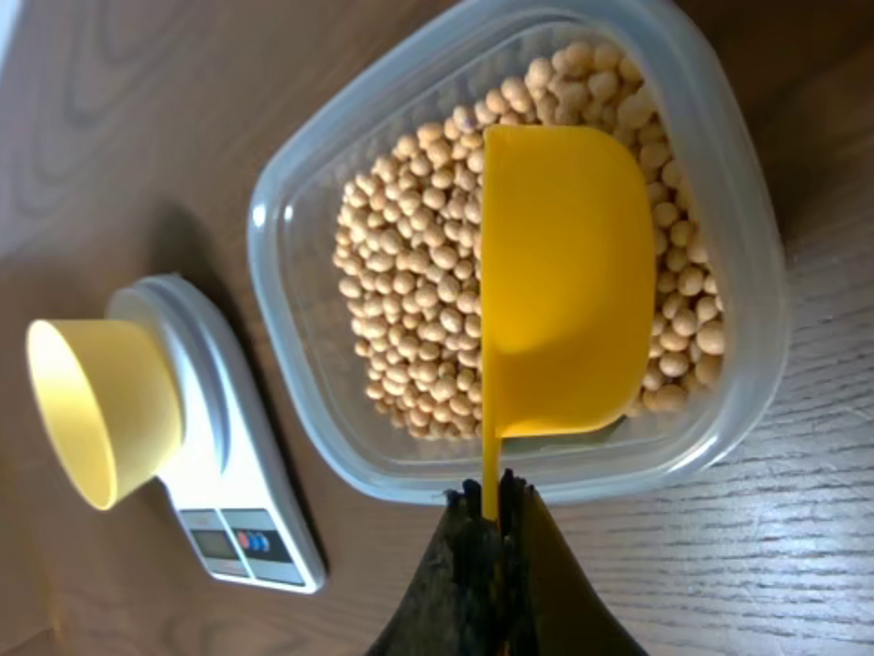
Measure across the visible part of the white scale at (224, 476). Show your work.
Actual span ≈ 21.9 cm
Opposite edges: (148, 277), (266, 587)
Apparent span = √((266 − 148)² + (587 − 277)²) = 332 px
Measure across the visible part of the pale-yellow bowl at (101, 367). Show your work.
Actual span ≈ 10.1 cm
Opposite edges: (82, 321), (137, 487)
Apparent span = √((137 − 82)² + (487 − 321)²) = 175 px
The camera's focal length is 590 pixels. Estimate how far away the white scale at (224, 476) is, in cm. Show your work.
Distance from the camera = focal length × actual span / apparent span = 590 × 21.9 / 332 = 38.9 cm
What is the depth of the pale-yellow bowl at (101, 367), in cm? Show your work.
Distance from the camera = focal length × actual span / apparent span = 590 × 10.1 / 175 = 34.1 cm
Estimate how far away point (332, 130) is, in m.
0.168
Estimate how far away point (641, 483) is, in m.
0.135
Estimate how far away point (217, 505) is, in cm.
39.8
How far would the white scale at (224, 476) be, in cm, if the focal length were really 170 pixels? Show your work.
Distance from the camera = focal length × actual span / apparent span = 170 × 21.9 / 332 = 11.2 cm
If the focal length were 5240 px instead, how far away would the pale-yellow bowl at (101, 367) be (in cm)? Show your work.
Distance from the camera = focal length × actual span / apparent span = 5240 × 10.1 / 175 = 302.4 cm
